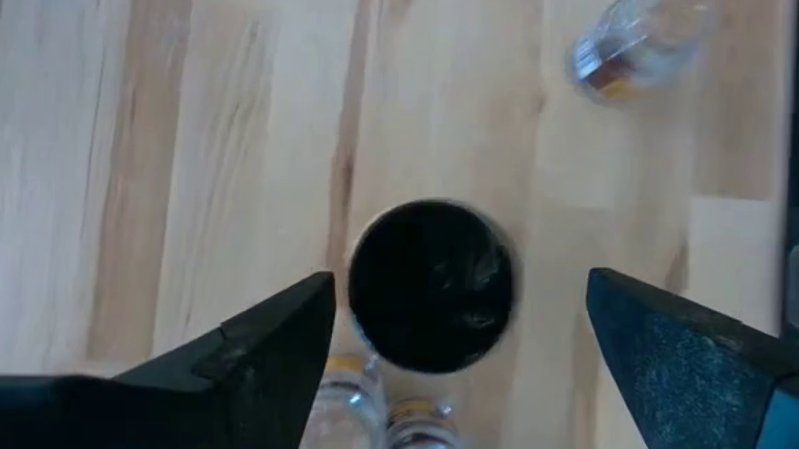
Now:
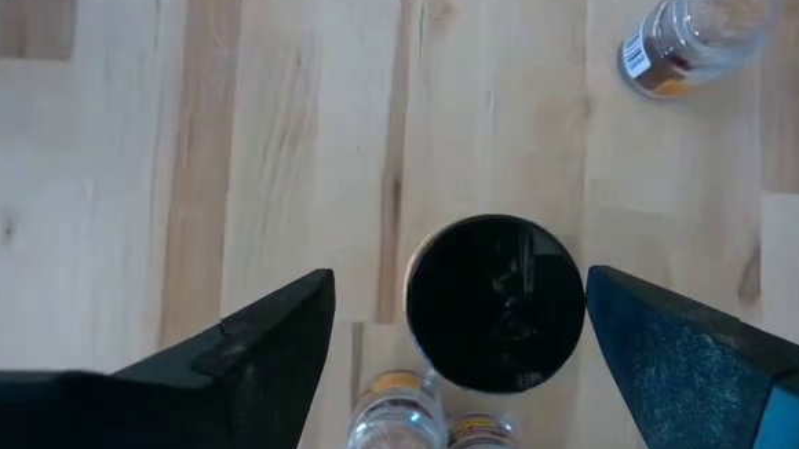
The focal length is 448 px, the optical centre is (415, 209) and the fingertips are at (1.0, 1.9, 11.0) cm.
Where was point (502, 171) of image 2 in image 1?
[453, 160]
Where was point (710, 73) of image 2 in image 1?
[651, 78]
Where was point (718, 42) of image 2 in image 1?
[660, 48]
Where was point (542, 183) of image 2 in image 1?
[491, 175]
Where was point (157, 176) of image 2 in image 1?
[96, 147]
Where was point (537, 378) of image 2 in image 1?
[475, 356]
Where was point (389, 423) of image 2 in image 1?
[329, 404]
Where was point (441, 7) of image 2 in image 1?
out of view
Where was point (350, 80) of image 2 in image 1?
[306, 61]
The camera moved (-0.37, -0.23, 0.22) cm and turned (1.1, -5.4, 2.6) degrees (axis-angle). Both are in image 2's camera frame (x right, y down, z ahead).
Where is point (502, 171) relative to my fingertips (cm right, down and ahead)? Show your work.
In image 1: (453, 160)
Lens distortion: small
With the camera's turn undone = (453, 160) rotated by (-1.1, 5.4, -2.6) degrees = (494, 165)
Shift in x = 494 − 502 = -8 px, too small to triangulate
Depth ≈ 22.0 cm
Right of the camera = (x − centre x) × depth ÷ focal length = (502 − 415) × 22.0 ÷ 448 = 4.3 cm
Down from the camera = (y − centre y) × depth ÷ focal length = (171 − 209) × 22.0 ÷ 448 = -1.9 cm
Offset = (right, down, depth) − fingertips = (4.3, -1.9, 22.0) − (1.0, 1.9, 11.0) = (3.3, -3.8, 11.0) cm
Between the fingers? no
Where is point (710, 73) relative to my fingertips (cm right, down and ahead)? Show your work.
In image 1: (651, 78)
Lens distortion: small, but the shift is too small to rely on once the turn is undone
Depth ≈ 18.3 cm
Right of the camera ≈ 12.2 cm
Down from the camera ≈ -5.6 cm
Offset = (right, down, depth) − fingertips = (12.2, -5.6, 18.3) − (1.0, 1.9, 11.0) = (11.2, -7.5, 7.3) cm
Between the fingers? no
